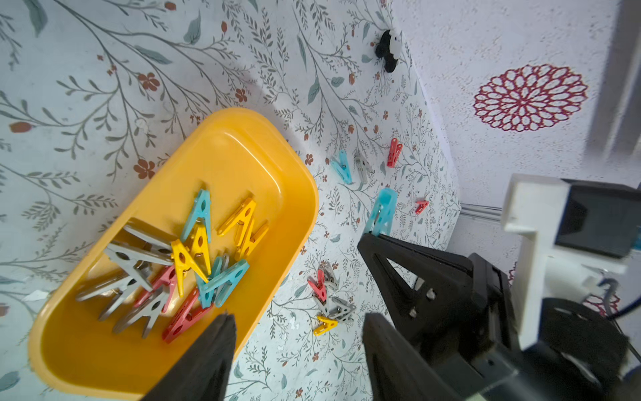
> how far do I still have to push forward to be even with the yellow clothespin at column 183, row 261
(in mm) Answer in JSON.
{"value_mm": 114}
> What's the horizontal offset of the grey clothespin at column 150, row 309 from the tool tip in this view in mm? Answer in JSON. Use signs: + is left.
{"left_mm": 149}
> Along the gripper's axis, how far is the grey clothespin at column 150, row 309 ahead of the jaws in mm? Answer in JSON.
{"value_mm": 86}
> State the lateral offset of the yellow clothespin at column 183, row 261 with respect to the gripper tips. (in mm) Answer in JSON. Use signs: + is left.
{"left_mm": 122}
